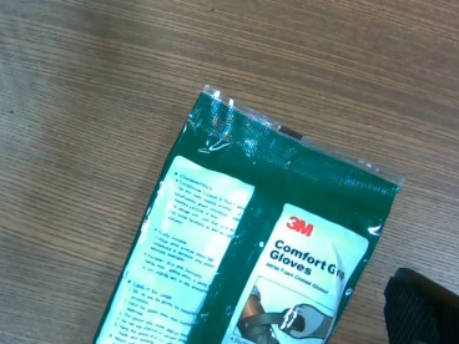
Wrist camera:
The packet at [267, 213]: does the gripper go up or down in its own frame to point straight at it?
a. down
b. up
a. down
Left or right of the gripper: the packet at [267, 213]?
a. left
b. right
b. right
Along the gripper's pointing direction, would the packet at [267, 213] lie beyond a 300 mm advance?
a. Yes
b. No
b. No
